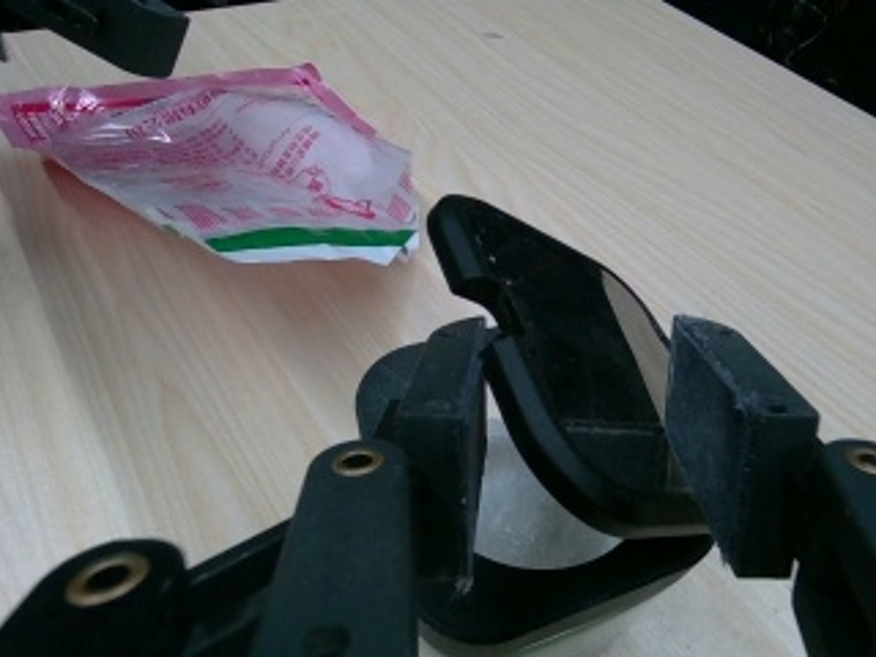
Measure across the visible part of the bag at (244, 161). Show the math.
True size ≈ 15.7 cm
Edge pixels: (46, 158), (408, 165)
Size in the image = √((408 - 46)² + (165 - 158)²) = 362 px
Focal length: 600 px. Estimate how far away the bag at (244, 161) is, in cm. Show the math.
Depth = focal length × true size / size in the image = 600 × 15.7 / 362 = 26.0 cm
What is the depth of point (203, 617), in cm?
6.1
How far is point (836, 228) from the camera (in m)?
0.366
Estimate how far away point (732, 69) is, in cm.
49.8
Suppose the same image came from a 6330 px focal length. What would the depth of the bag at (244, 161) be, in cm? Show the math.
Depth = focal length × true size / size in the image = 6330 × 15.7 / 362 = 274.5 cm
